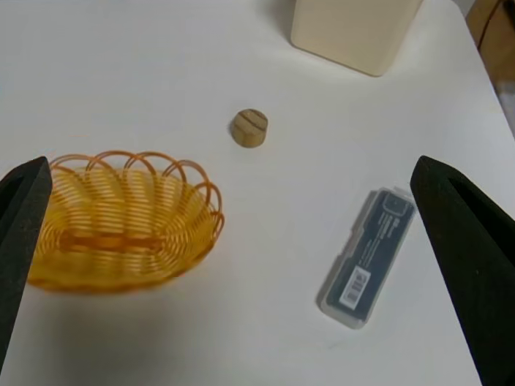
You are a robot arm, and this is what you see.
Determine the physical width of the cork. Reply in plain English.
The cork is roughly 0.034 m across.
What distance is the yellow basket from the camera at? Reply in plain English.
In camera coordinates, the yellow basket has a depth of 0.399 m.
